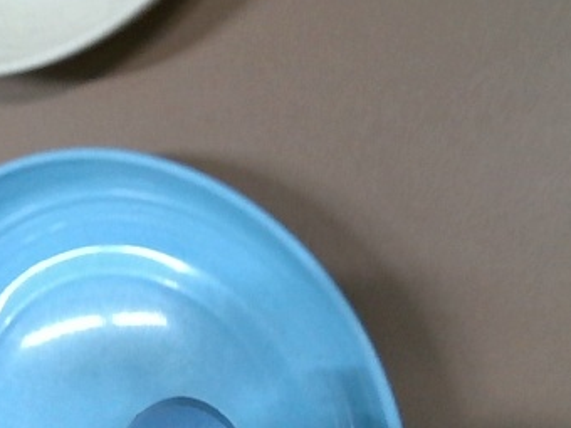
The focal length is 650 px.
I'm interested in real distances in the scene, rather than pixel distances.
How far does the spot at pixel 509,230 sit from the spot at pixel 172,401?
About 10.6 cm
Could you estimate how far the spot at pixel 141,356 is from the camera?
About 21.1 cm
between the spot at pixel 298,260 and the spot at pixel 172,401 which is further from camera
The spot at pixel 298,260
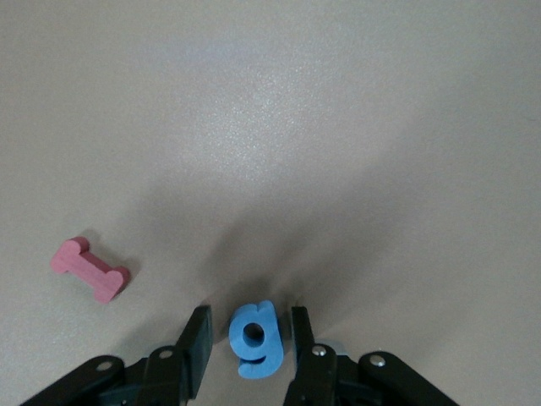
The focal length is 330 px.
How far does the spot at pixel 394,121 sit from the blue letter near 254,337?
About 12.3 cm
Could you estimate how far the blue letter near 254,337 is from the camera?
About 15.7 cm
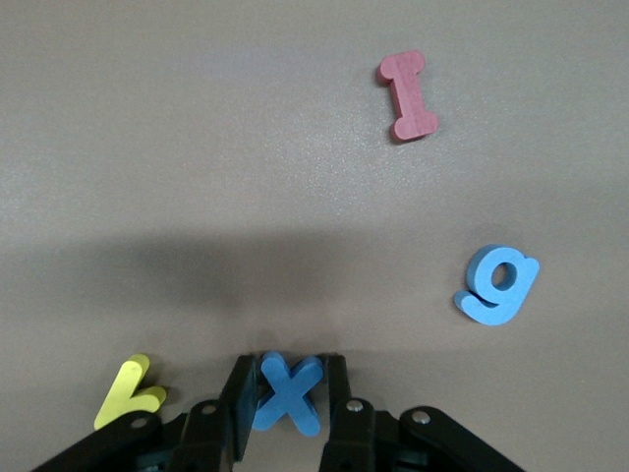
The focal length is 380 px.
How far does the yellow letter near 126,392 sit from the spot at pixel 441,321?
About 13.1 cm
Could you estimate how far the yellow letter near 126,392 is from the camera?
About 15.0 cm
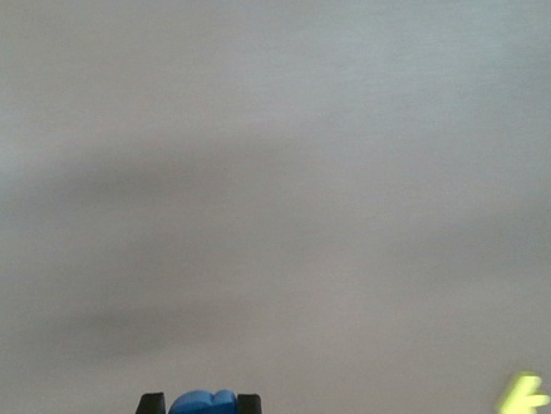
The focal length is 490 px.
How far does the spot at pixel 244,175 sit from the small yellow letter near 521,399?
About 23.5 cm
Could you estimate how far the small yellow letter near 521,399 is from the camera?
About 32.5 cm
